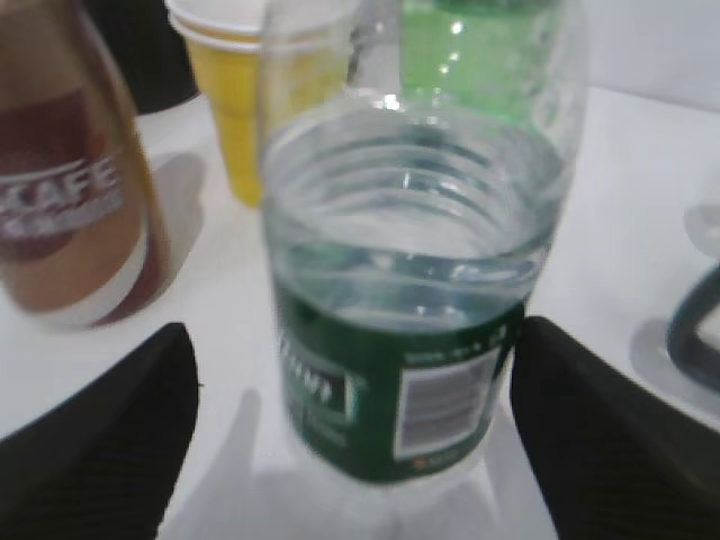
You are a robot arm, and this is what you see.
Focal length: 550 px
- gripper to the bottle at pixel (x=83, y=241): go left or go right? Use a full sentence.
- To grasp the bottle at pixel (x=83, y=241), the jaws have to slide left.
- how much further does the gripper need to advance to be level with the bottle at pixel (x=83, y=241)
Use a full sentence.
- The approach depth from the fingertips to the bottle at pixel (x=83, y=241) is about 5.1 cm.
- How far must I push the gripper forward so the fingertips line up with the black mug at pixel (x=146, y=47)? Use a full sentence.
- Counting only the direction the gripper points, the black mug at pixel (x=146, y=47) is ahead of the jaw tips by 20.1 cm.
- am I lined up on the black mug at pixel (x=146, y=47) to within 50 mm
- No.
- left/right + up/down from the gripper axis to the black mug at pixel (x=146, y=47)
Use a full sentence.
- To center the black mug at pixel (x=146, y=47) on the tool axis, the gripper moves 10.2 cm to the left and 5.0 cm up.
